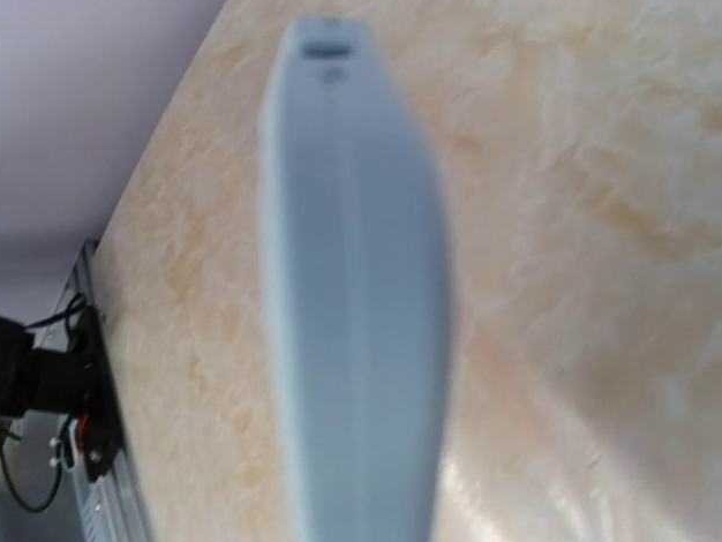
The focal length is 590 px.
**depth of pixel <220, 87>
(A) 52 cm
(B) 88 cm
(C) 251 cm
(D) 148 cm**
A

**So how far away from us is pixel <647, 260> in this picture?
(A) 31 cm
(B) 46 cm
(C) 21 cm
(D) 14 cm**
C

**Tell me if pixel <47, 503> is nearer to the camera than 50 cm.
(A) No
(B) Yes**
A

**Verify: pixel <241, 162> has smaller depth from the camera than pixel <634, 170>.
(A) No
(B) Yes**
A

